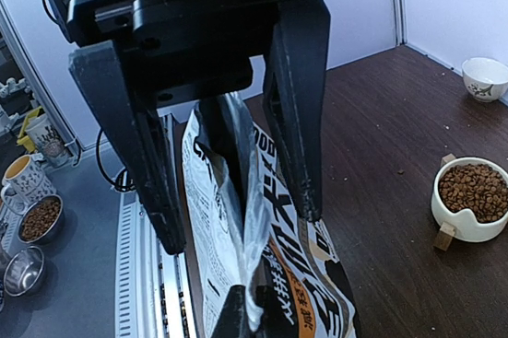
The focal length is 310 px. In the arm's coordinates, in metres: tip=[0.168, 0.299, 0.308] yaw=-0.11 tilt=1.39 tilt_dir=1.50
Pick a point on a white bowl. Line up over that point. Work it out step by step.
White bowl: at (457, 223)
Spot straight below the gripper: (253, 297)
Gap right in the image ≈ 0.211 m
Gap up in the image ≈ 0.154 m
Image right, in the arm's axes = (cos(yaw), sin(yaw)) = (cos(-0.11), sin(-0.11)) = (0.994, -0.110)
Image up, in the arm's axes = (-sin(yaw), cos(yaw)) = (0.110, 0.994)
Move = gap right × image right + gap up × image up = 0.211 × (0.994, -0.110) + 0.154 × (0.110, 0.994) = (0.227, 0.130) m
Target = tip + move = (0.168, 0.299) + (0.227, 0.130) = (0.395, 0.429) m
Distance to move = √(0.227² + 0.130²) = 0.262 m
Lined up already (within 0.02 m)? 0.262 ≥ 0.02, so no
